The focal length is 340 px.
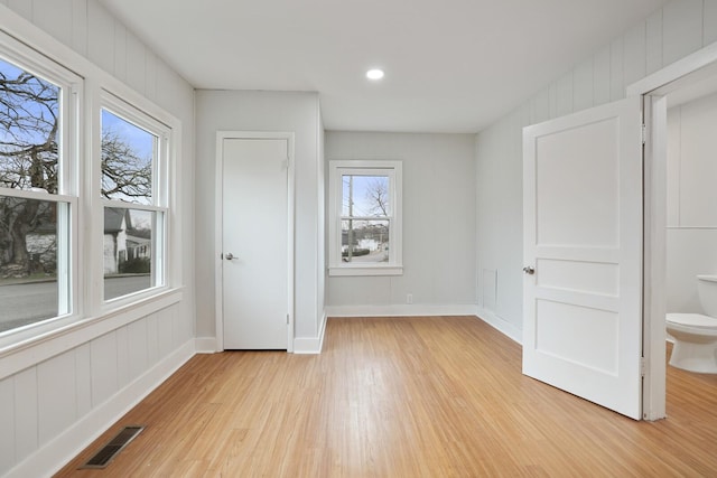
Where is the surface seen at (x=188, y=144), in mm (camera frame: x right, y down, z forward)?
(-1669, -925, 3326)

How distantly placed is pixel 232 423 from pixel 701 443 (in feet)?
9.28

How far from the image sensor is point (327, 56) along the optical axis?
108 inches

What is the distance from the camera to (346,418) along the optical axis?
7.40ft

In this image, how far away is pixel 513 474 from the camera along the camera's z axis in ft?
5.65

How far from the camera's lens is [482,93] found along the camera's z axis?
11.5ft

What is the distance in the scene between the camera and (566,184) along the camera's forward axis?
267 cm

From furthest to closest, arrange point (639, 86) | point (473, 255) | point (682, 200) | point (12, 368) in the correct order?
point (473, 255), point (682, 200), point (639, 86), point (12, 368)

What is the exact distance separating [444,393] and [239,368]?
5.88ft

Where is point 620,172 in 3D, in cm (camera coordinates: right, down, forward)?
(180, -45, 232)

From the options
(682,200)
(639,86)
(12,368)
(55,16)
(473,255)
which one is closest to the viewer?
(12,368)

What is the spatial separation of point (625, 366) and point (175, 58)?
13.5 feet

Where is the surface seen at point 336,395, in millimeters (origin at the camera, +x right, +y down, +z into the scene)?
(-166, 1189, 2564)

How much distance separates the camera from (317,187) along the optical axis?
11.4ft

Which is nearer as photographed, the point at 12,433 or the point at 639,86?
the point at 12,433

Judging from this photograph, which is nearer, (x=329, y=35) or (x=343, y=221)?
(x=329, y=35)

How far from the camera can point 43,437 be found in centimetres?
169

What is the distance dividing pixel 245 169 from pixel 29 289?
205 centimetres

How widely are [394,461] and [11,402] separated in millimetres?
1852

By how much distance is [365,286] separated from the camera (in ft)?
16.3

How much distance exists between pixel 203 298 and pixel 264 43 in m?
2.43

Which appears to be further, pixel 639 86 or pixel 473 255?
pixel 473 255

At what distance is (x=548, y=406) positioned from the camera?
2.42 m
